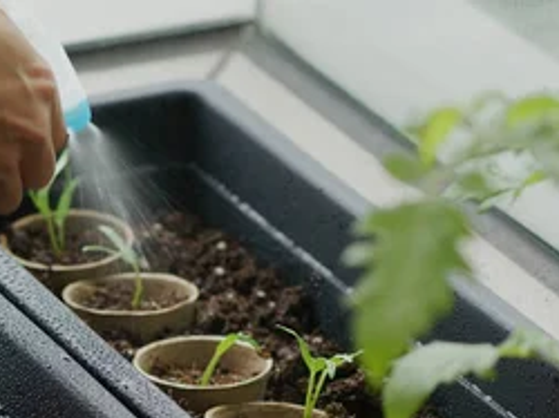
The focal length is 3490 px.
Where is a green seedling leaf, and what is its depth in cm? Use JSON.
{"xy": [403, 278], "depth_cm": 116.1}
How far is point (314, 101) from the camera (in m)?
2.057
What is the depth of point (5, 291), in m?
1.698
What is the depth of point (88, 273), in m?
1.860
